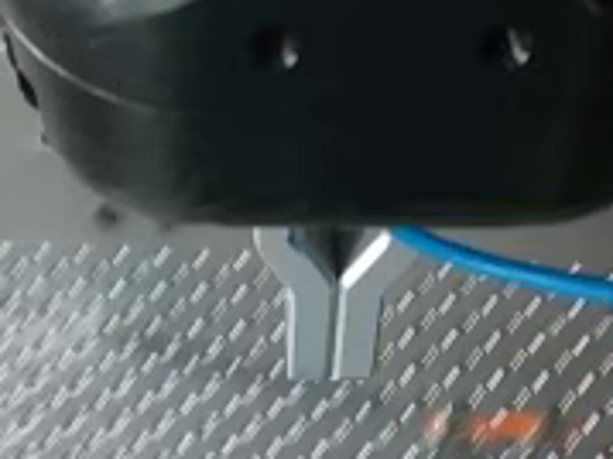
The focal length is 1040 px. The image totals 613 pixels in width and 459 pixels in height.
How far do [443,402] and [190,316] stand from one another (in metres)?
0.12

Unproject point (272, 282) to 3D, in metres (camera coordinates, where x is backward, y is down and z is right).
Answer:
(-0.505, 0.026, -0.017)

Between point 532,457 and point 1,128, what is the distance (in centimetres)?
32.0

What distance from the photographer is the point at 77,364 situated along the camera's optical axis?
48.0 centimetres

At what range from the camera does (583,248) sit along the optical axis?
51.9 cm

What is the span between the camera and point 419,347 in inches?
19.17

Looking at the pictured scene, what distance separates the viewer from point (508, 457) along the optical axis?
0.46 m

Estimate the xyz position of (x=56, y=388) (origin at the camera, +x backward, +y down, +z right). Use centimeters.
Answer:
(-47.3, 7.4, -11.6)

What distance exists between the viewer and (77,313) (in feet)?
1.62

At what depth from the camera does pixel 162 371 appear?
47.8 cm

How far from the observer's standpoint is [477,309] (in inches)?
19.65

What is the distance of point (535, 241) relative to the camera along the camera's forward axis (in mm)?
521

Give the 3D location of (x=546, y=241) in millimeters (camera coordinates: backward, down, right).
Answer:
(-521, 6, 118)

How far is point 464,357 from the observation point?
485mm
